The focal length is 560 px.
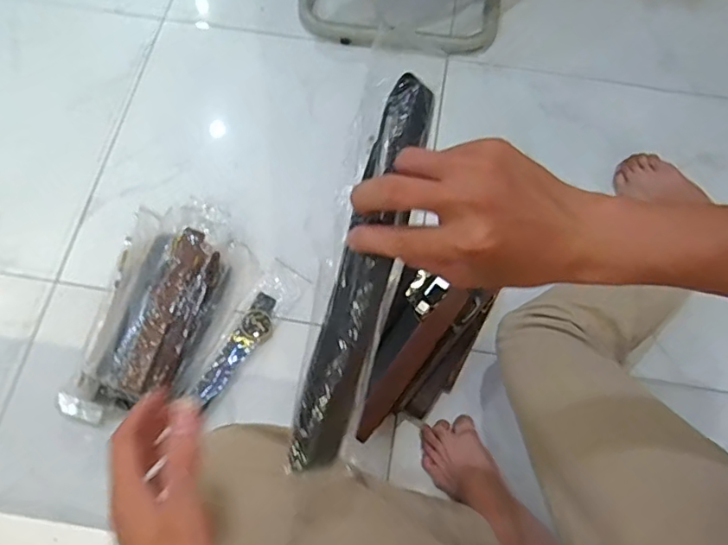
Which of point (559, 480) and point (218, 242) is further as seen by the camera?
point (218, 242)

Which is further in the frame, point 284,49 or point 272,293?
point 284,49

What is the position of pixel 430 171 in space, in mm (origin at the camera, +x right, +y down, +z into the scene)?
(40, -61, 335)

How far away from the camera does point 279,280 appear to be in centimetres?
95.2

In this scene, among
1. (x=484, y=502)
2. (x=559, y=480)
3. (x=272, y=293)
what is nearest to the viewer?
(x=559, y=480)

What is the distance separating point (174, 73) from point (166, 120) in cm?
11.8

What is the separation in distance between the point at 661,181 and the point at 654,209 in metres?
0.721

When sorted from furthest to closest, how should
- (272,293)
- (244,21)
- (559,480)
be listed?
(244,21), (272,293), (559,480)

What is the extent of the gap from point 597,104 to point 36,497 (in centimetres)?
118.8

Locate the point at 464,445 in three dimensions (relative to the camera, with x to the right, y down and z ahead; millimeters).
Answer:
(144, 247, 802)

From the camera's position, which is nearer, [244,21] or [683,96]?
[683,96]

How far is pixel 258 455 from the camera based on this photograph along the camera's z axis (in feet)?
1.553

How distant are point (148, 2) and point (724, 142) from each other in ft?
3.932

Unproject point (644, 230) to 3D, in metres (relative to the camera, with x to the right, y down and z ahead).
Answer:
(0.170, -0.026, 0.336)

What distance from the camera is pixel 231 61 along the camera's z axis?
113.4 centimetres

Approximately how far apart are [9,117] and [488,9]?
39.15 inches

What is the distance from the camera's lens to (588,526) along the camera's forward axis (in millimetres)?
501

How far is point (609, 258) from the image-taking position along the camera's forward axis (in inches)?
13.30

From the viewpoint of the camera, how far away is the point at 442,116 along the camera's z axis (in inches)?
44.21

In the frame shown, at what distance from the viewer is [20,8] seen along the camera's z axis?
46.55 inches

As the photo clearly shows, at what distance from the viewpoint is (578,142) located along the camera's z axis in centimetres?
110.9

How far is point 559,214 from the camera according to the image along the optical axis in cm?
33.9

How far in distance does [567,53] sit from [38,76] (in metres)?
1.077
